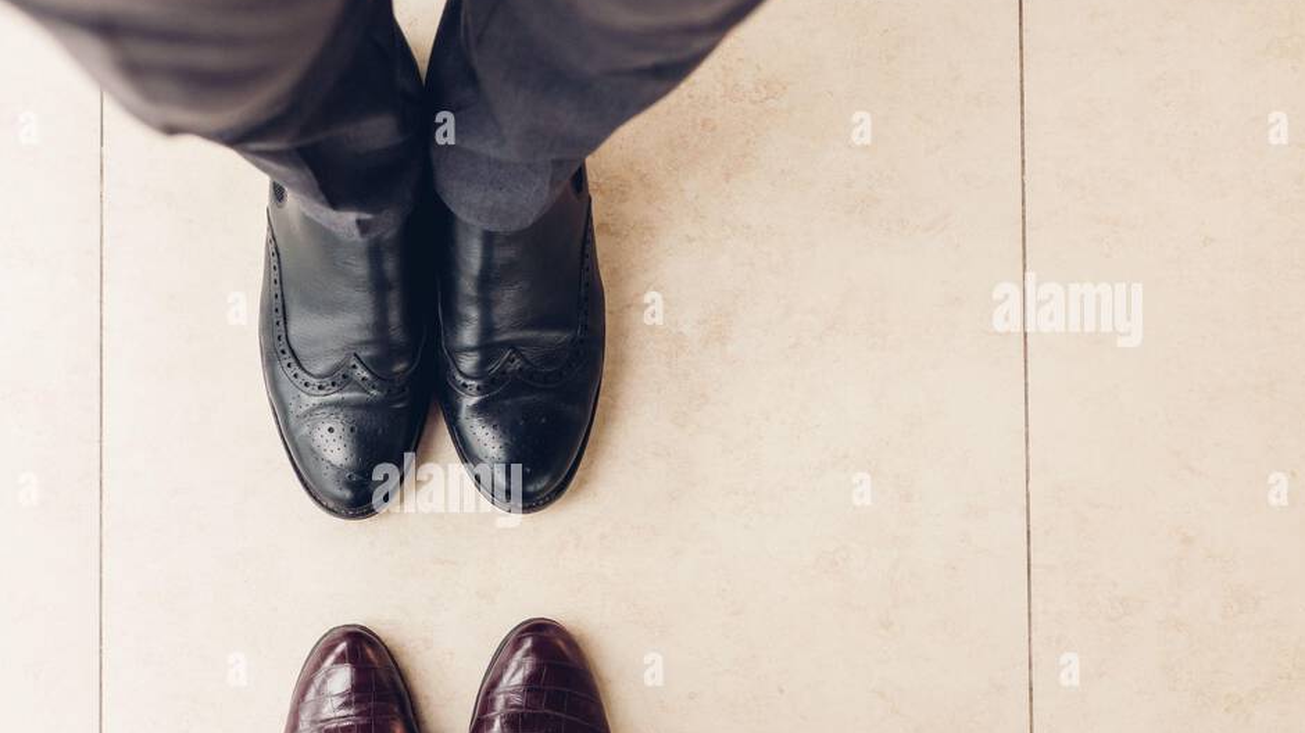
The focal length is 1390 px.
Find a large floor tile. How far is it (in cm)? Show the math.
Location: (676, 436)
Opposite edges: (106, 660), (1016, 270)
Apparent size = √((1016 − 106)² + (660 − 270)²) = 990 px
Physical size ≈ 65.7 cm
Distance = focal length × physical size ÷ apparent size = 1390 × 65.7 ÷ 990 = 92.2 cm
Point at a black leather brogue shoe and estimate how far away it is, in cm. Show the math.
Location: (524, 349)
Opposite edges: (512, 511), (581, 165)
Apparent size = √((581 − 512)² + (511 − 165)²) = 353 px
Physical size ≈ 21.9 cm
Distance = focal length × physical size ÷ apparent size = 1390 × 21.9 ÷ 353 = 86.2 cm
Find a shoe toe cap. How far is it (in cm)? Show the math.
Location: (521, 449)
Opposite edges: (460, 454), (585, 439)
Apparent size = √((585 − 460)² + (454 − 439)²) = 126 px
Physical size ≈ 8.0 cm
Distance = focal length × physical size ÷ apparent size = 1390 × 8.0 ÷ 126 = 88.3 cm
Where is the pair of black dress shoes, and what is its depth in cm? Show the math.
Location: (429, 343)
Opposite edges: (264, 358), (603, 340)
Apparent size = √((603 − 264)² + (358 − 340)²) = 339 px
Physical size ≈ 21.0 cm
Distance = focal length × physical size ÷ apparent size = 1390 × 21.0 ÷ 339 = 86.1 cm
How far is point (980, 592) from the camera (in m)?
0.920
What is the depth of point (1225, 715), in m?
0.918
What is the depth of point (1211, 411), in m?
0.920
